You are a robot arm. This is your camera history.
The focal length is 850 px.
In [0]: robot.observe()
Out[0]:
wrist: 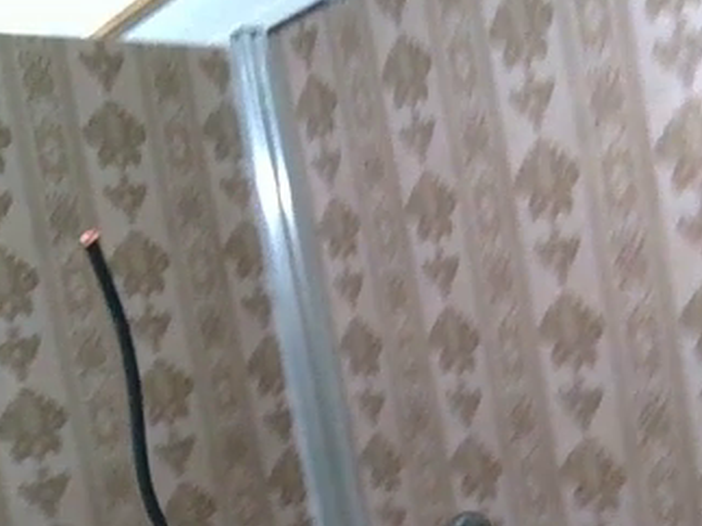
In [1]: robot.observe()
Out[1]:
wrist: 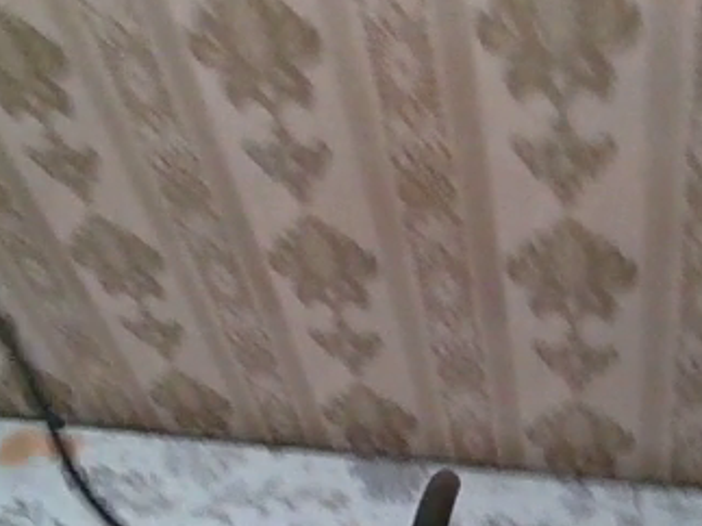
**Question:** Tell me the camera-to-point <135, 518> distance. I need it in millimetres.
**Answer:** ~583 mm

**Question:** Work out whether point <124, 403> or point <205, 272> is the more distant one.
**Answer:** point <124, 403>

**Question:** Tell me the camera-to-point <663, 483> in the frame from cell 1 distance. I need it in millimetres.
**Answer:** ~521 mm

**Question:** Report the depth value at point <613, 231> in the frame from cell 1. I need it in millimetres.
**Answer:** ~416 mm

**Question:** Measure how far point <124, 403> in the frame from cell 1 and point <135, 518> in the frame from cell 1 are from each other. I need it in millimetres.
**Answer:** ~103 mm

